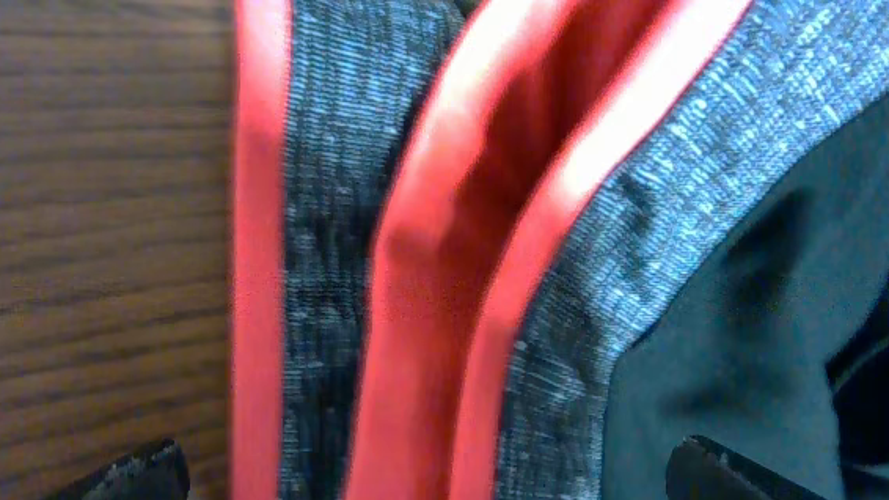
How far is the dark fabric at (x=371, y=44) from the end effector fingertips (centimetres)? Answer in a sentence.
The gap from the gripper tips to the dark fabric at (x=371, y=44) is around 8.4cm.
Which side of the fingers is the black fabric at (x=720, y=378) on, and how far over (centimetres)? Answer in a sentence.
With respect to the gripper tips, the lateral displacement of the black fabric at (x=720, y=378) is 7.7cm to the right.
What's the forward offset of the black fabric at (x=720, y=378) from the fingertips along the tool axis (centimetres)? Answer in a sentence.
For the fingertips to be even with the black fabric at (x=720, y=378), the arm must advance 3.7cm.
